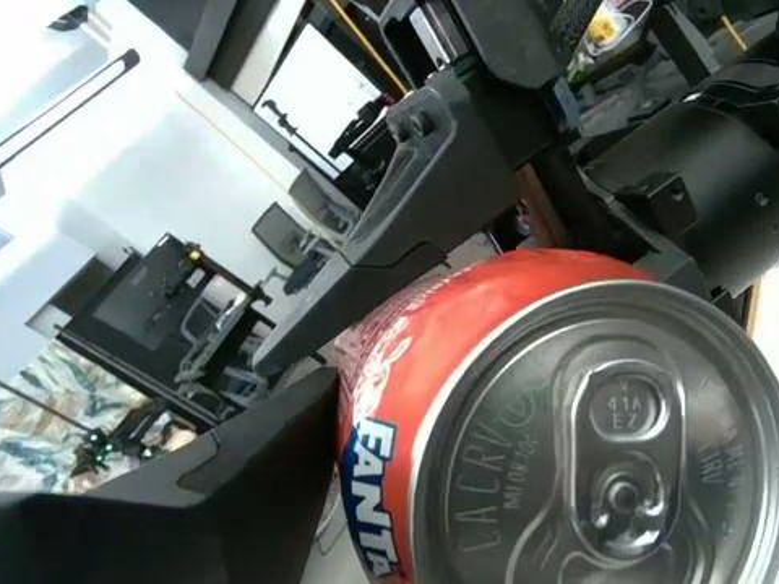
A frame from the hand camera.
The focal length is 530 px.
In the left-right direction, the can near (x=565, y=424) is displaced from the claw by 0.5 centimeters right.
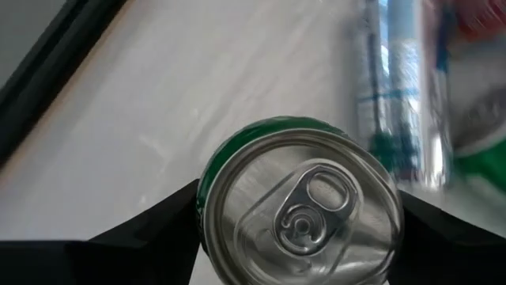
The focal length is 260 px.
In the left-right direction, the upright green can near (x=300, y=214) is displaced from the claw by 0.3 centimeters right.
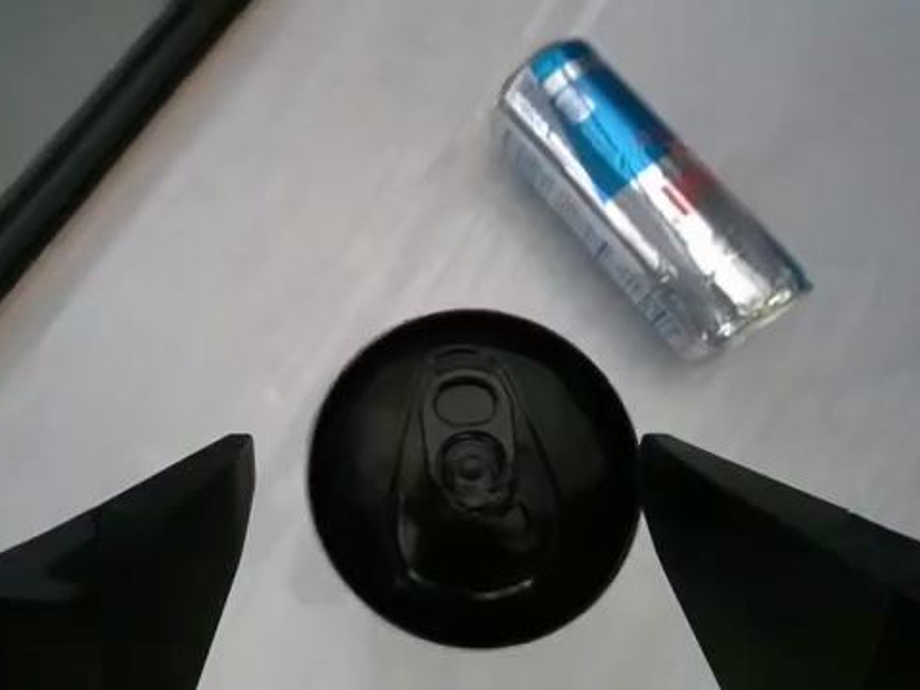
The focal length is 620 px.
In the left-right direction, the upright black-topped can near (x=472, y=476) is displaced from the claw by 0.4 centimeters right.
